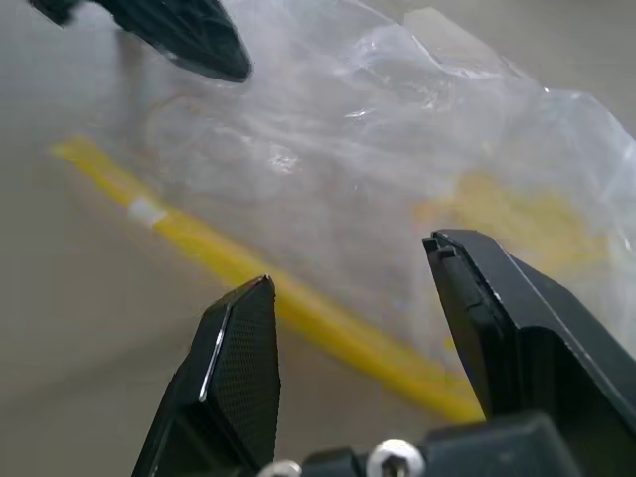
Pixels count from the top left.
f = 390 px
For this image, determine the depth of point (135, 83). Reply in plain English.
Close to 16 cm.
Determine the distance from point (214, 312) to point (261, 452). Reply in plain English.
Around 3 cm, point to point.
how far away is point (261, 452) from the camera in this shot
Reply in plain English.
Somewhere near 7 cm.
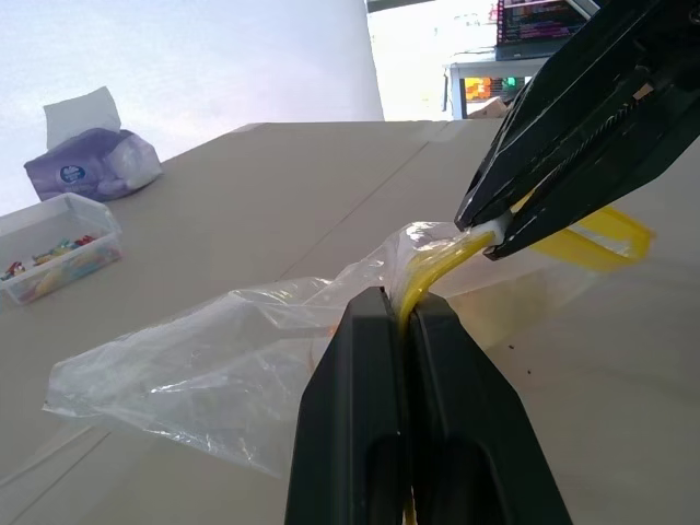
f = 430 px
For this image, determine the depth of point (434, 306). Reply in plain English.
Close to 8 cm.
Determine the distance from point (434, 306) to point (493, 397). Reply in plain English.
Around 2 cm, point to point.
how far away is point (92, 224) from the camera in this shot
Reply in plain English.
Somewhere near 46 cm.
